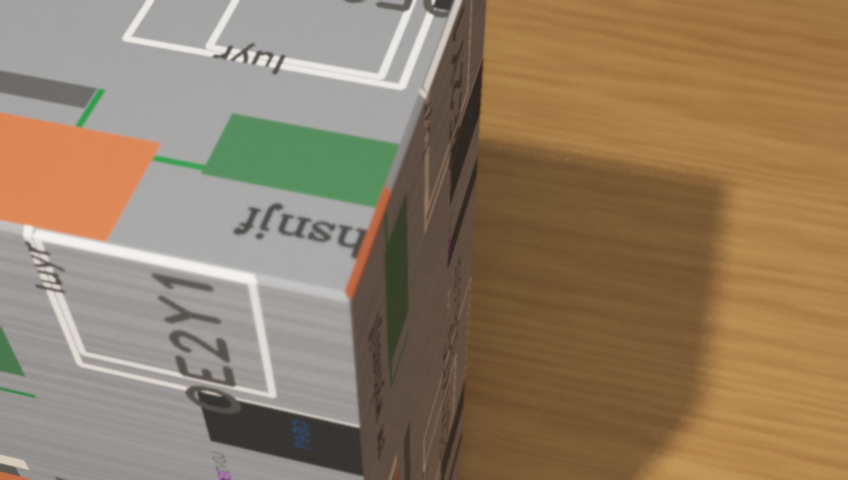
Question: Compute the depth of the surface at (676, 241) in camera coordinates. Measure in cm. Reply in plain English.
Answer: Close to 36.4 cm.

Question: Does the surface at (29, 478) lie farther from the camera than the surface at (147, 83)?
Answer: Yep.

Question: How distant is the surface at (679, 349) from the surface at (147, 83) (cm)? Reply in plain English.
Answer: ~23.1 cm

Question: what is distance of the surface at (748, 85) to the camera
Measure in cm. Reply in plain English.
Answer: Close to 41.1 cm.

